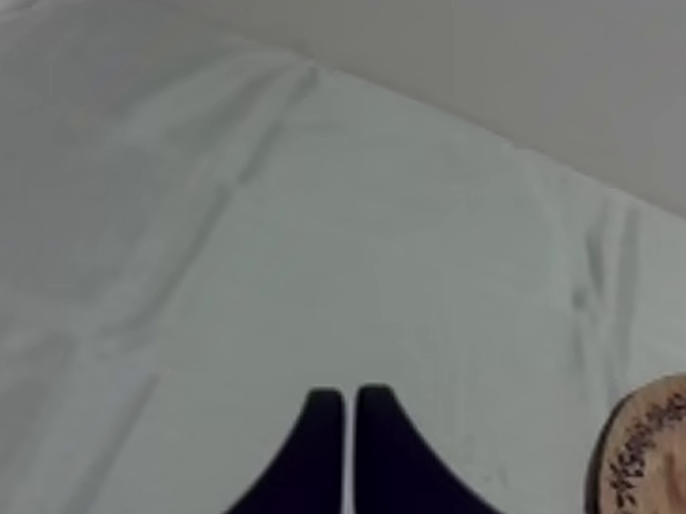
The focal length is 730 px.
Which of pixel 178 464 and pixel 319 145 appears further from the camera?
pixel 319 145

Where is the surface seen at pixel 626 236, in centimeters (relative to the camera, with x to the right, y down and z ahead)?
(23.2, -1.6, 56.6)

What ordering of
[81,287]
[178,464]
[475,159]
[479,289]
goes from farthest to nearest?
1. [475,159]
2. [479,289]
3. [81,287]
4. [178,464]

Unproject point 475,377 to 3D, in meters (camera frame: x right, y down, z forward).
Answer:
(0.074, 0.067, 0.398)

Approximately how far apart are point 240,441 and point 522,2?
43.7 cm

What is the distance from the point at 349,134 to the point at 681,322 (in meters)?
0.292

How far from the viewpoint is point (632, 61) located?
1.880ft

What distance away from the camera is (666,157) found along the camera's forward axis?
60.7 centimetres

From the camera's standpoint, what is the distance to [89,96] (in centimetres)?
51.6

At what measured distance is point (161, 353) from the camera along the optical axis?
1.159ft

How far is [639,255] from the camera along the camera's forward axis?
553 millimetres

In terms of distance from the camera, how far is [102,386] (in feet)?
1.076

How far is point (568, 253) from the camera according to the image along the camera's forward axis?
52.2 centimetres

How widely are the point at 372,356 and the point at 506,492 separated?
0.103 metres

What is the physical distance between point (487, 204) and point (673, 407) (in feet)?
0.690

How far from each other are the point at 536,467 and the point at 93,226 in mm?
282

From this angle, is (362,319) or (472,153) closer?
(362,319)

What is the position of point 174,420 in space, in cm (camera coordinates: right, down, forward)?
(-7.7, 7.6, 32.4)

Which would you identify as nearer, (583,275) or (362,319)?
(362,319)

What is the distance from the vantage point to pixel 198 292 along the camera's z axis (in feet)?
1.292

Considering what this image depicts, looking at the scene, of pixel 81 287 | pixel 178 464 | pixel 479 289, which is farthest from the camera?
pixel 479 289

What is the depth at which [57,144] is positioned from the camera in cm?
46.3

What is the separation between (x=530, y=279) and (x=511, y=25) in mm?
237
